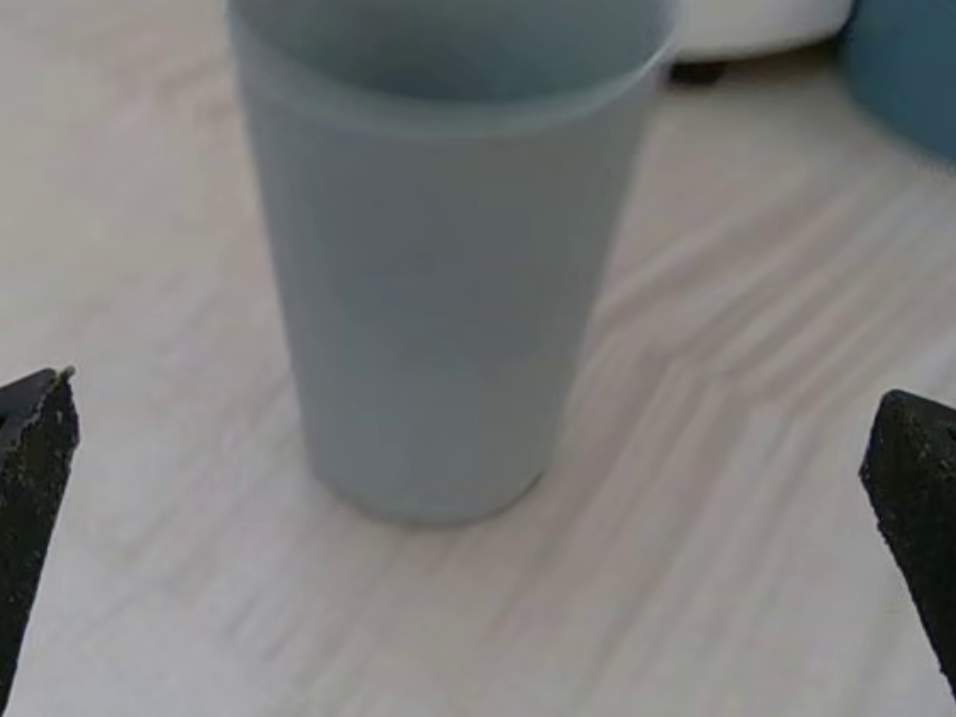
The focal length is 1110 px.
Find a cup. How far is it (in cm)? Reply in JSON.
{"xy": [446, 192], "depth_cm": 19.3}
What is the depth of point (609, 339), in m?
0.312
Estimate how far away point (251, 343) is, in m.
0.316
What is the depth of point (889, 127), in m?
0.368
